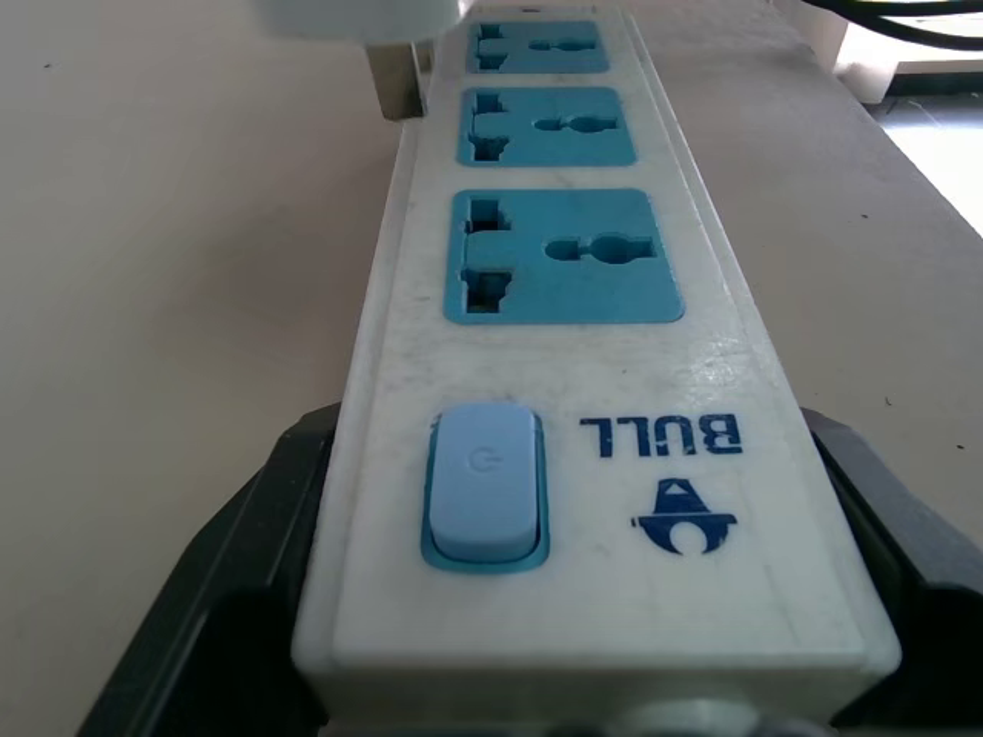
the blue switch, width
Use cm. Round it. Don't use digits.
One centimetre.
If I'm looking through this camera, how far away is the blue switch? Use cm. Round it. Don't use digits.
Six centimetres.
